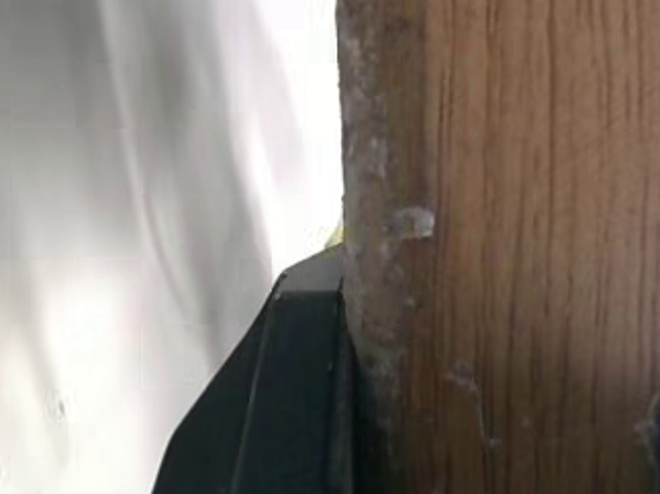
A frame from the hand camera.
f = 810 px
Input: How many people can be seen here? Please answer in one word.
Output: Zero.
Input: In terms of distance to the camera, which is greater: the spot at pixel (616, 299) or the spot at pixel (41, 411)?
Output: The spot at pixel (41, 411)
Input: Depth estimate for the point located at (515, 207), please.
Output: 0.061 metres
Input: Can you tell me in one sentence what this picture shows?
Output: A close-up of a worn, brown wood-grained surface with a scuffed edge, next to a dark angular gripper part and a pale, softly folded backdrop.
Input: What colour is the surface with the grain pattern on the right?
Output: It is brown.
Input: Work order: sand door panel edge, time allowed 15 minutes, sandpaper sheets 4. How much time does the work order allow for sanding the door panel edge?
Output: The work order allows 15 minutes.
